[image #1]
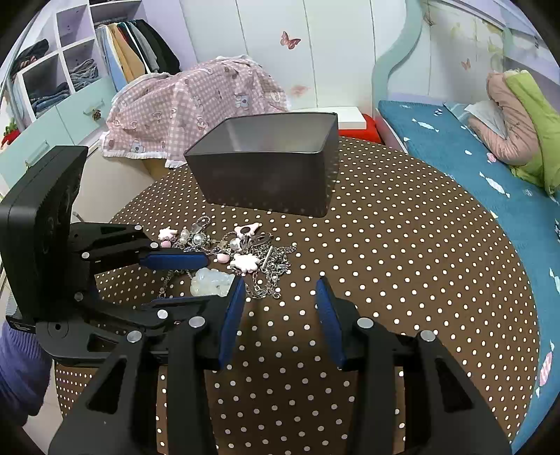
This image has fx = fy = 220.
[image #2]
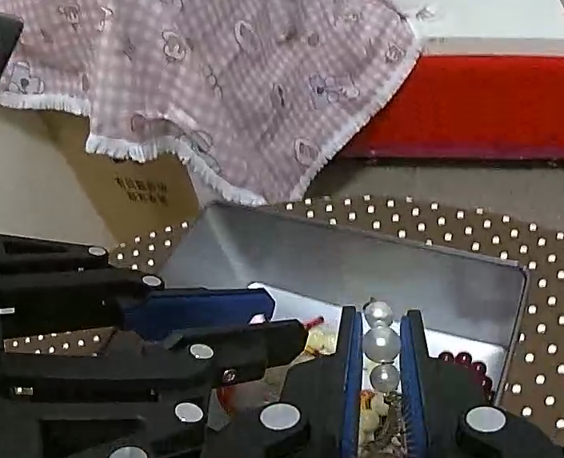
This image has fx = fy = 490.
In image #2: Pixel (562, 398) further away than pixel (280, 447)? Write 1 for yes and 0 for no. 1
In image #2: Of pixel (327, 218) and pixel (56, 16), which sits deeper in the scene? pixel (56, 16)
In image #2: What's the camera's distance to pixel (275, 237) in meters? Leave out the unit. 0.221
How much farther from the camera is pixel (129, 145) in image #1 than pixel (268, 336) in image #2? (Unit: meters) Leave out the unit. 0.605
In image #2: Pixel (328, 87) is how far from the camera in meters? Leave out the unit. 1.080
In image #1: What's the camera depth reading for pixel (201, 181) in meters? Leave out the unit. 0.220
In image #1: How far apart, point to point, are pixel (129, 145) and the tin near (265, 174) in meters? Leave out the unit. 0.962
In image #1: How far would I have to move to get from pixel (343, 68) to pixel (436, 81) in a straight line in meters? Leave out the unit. 0.665
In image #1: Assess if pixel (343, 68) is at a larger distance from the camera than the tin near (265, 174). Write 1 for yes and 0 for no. 1
